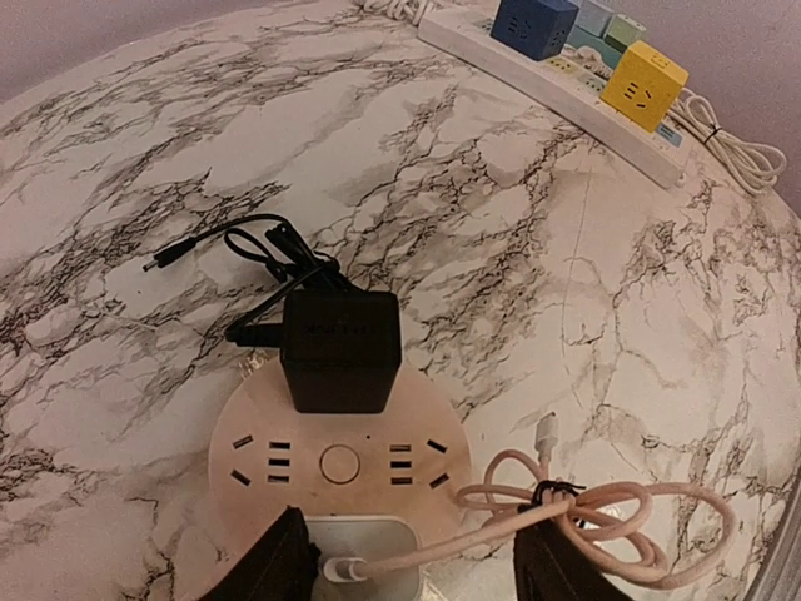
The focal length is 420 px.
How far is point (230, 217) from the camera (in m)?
0.231
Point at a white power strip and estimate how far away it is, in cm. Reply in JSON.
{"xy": [560, 84], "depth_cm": 33.2}
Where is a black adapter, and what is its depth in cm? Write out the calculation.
Position in the image: (341, 337)
Edge pixels: (280, 352), (401, 352)
Span in pixels = 401 − 280 = 121 px
Actual span ≈ 3.4 cm
Distance from the camera = focal length × actual span ÷ span in pixels = 420 × 3.4 ÷ 121 = 11.8 cm
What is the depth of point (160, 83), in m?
0.294
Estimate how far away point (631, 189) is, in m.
0.315
